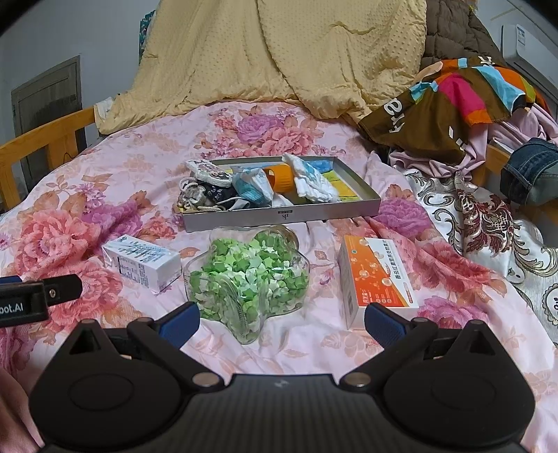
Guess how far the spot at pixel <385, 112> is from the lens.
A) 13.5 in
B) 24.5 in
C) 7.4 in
B)
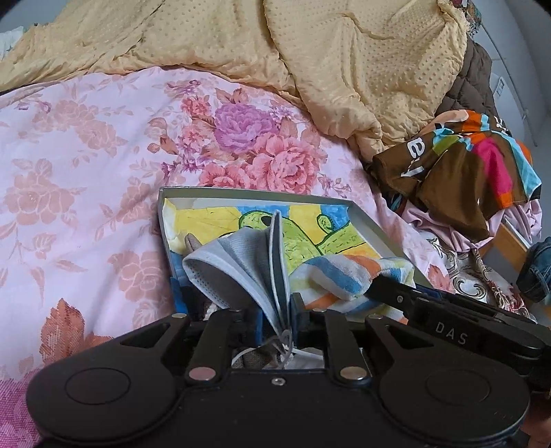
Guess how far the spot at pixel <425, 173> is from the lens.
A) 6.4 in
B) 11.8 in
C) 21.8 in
C)
